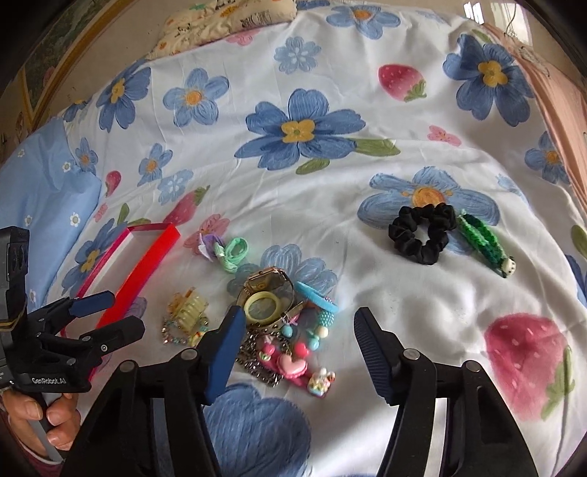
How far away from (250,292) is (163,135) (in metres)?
0.543

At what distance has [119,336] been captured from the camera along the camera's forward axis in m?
0.101

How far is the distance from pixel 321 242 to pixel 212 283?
0.126m

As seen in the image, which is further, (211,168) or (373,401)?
(211,168)

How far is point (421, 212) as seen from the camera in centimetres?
20.4

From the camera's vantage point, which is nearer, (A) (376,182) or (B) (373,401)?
(B) (373,401)

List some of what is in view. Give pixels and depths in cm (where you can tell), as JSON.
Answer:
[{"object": "blue pillow", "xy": [40, 191]}, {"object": "black scrunchie", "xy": [421, 233], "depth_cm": 19.6}]

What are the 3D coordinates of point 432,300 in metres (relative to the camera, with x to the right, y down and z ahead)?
(0.108, 0.039, 0.155)

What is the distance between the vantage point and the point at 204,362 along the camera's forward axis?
0.233 feet

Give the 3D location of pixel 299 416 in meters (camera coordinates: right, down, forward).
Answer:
(0.001, 0.110, 0.121)

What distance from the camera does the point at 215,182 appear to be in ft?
1.293

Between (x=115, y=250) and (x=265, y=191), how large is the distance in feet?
1.172

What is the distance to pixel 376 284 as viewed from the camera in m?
0.182

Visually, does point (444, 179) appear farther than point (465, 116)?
No

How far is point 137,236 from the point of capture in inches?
15.06

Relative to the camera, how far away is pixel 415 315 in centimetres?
15.2

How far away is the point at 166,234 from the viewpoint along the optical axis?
299mm

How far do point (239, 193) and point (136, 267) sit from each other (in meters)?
0.193
